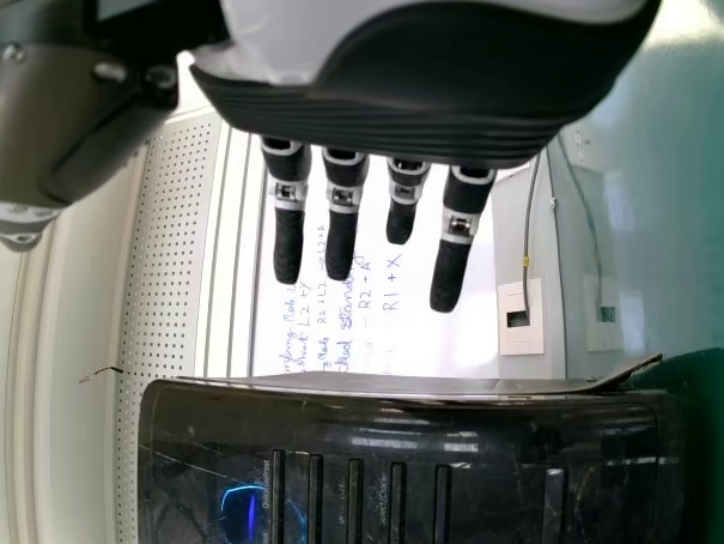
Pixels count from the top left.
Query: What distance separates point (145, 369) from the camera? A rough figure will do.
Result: about 0.96 m
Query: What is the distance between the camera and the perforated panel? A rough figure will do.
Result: about 1.05 m
